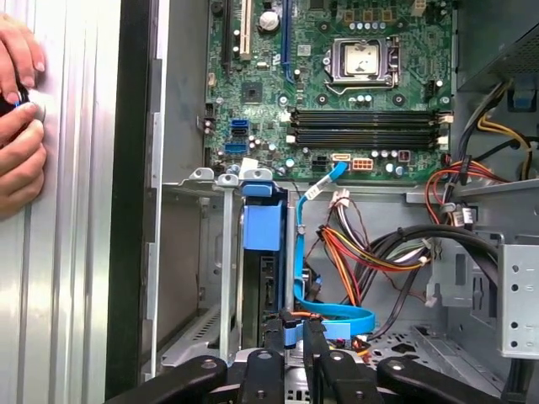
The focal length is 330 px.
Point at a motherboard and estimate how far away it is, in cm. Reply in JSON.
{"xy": [318, 83], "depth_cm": 33.9}
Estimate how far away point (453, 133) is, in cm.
32.9
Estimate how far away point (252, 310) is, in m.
0.20
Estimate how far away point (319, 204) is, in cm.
34.4
